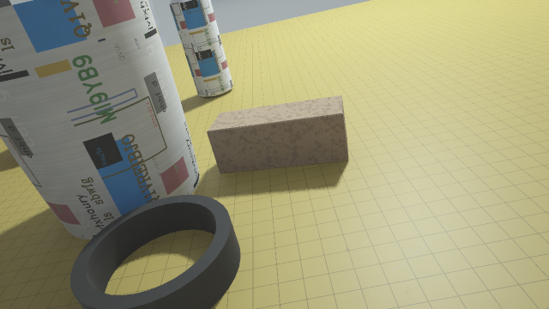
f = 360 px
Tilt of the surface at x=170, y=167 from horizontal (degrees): 86
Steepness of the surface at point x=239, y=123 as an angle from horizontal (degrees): 2
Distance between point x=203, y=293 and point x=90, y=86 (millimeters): 138
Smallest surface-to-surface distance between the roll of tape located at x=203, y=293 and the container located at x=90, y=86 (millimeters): 9
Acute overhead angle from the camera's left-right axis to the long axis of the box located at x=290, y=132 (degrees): 8
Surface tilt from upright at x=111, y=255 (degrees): 0
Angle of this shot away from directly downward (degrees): 62
